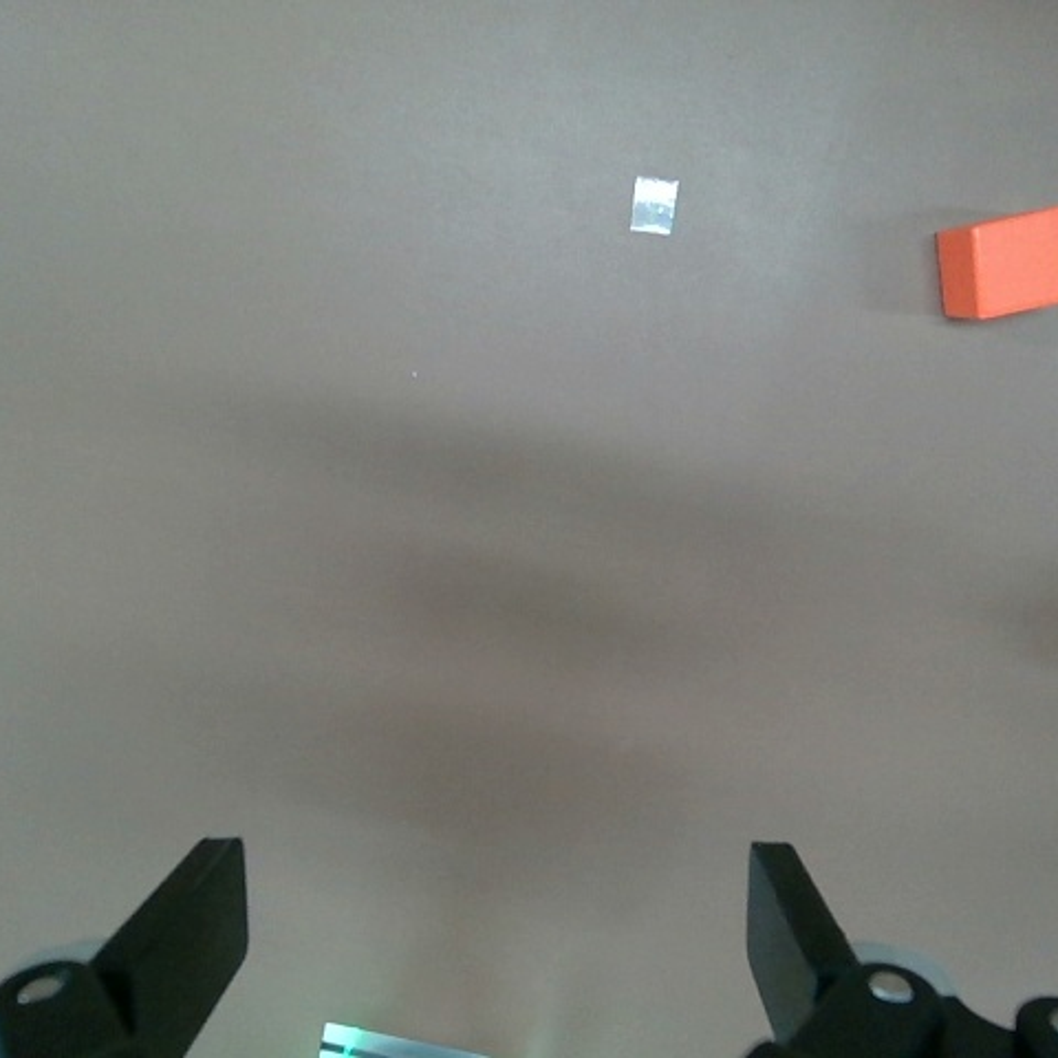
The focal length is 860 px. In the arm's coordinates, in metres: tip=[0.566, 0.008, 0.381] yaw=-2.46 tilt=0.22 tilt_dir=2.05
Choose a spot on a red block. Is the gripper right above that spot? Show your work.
Red block: pixel (1003, 265)
Going straight down, the gripper lands at: (563, 449)
Offset right in the picture ≈ 0.240 m
Offset up in the picture ≈ 0.105 m
Picture right, in the arm's axes = (cos(yaw), sin(yaw)) = (cos(-2.46), sin(-2.46)) = (-0.777, -0.630)
Picture up, in the arm's axes = (-sin(yaw), cos(yaw)) = (0.630, -0.777)
Move = offset right · picture right + offset up · picture up = 0.240 · (-0.777, -0.630) + 0.105 · (0.630, -0.777) = (-0.120, -0.233) m
Goal = tip + move = (0.566, 0.008) + (-0.120, -0.233) = (0.446, -0.225) m
Length of the move = √((-0.120)² + (-0.233)²) = 0.262 m
Lined up (within 0.02 m)? 0.262 ≥ 0.02, so no
